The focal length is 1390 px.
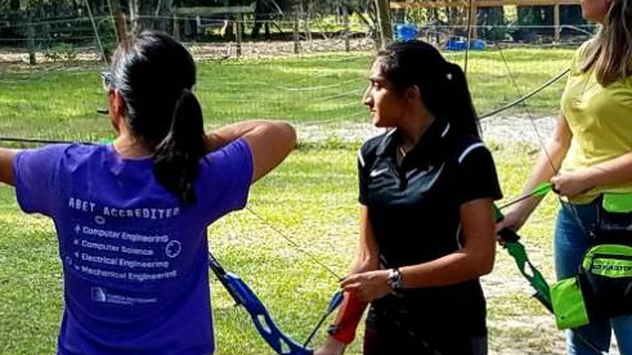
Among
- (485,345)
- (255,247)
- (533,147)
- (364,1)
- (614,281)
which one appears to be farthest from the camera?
(364,1)

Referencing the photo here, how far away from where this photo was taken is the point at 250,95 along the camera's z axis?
71.5 ft

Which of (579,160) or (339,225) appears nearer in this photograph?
(579,160)

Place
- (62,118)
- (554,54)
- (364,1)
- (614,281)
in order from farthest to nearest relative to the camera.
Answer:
(364,1)
(554,54)
(62,118)
(614,281)

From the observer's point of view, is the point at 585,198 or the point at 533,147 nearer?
the point at 585,198

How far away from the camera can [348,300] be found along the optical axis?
3.31 m

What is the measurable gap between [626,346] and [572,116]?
725 mm

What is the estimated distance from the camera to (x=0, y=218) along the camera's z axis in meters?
11.0

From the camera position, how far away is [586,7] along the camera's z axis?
13.6 ft

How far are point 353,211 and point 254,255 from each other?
1891mm

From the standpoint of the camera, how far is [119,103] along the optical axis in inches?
105

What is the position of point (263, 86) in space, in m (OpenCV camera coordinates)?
(-0.89, -1.54, 23.64)

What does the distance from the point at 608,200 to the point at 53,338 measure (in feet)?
12.3

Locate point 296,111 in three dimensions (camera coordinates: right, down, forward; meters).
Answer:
(-0.27, -0.94, 19.75)

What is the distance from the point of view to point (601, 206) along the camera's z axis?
4137 mm

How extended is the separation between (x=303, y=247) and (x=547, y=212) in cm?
253

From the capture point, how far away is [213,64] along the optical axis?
95.7 ft

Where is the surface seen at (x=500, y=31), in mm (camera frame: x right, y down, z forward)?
(4188, -3317, 31709)

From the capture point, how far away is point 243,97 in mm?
21517

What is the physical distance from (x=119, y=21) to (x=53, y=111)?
1160cm

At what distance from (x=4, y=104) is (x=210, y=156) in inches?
752

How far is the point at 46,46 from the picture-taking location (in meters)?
28.8
